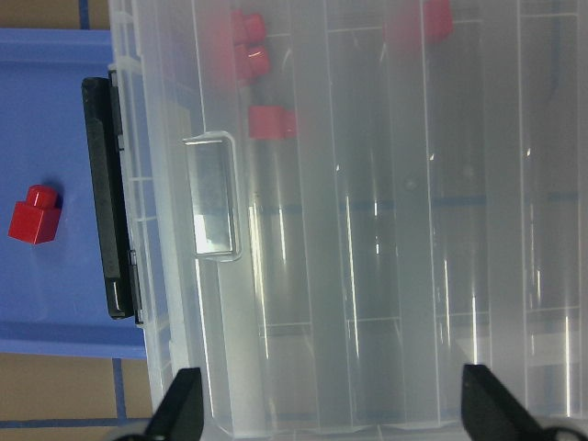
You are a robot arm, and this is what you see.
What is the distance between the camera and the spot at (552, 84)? Around 0.430 meters.
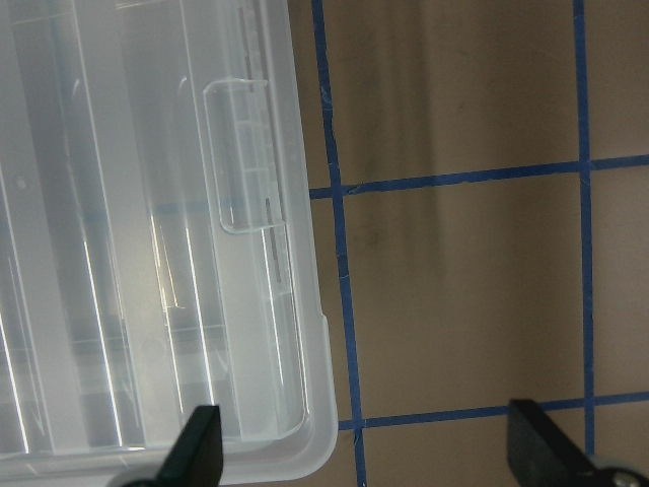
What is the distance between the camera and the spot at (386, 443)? Around 0.486 meters.
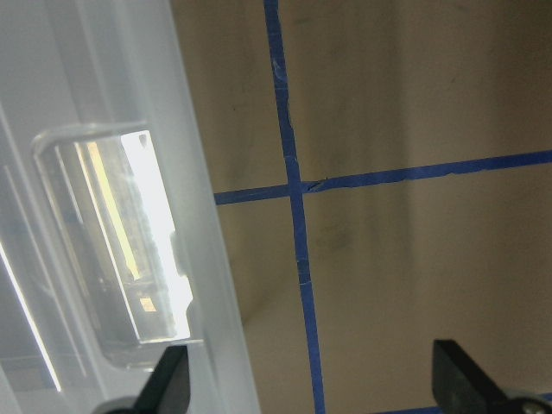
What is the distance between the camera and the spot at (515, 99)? Around 0.294 meters.
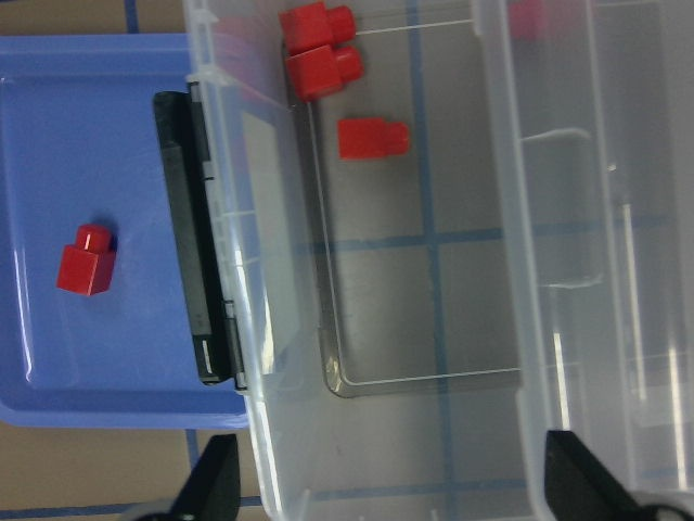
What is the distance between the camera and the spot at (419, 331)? Around 0.450 meters.
